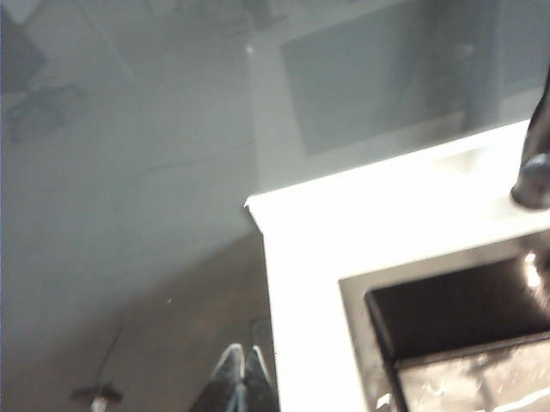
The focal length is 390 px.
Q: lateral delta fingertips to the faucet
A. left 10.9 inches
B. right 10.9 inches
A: B
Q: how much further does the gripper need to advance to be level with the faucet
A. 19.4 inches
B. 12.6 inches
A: B
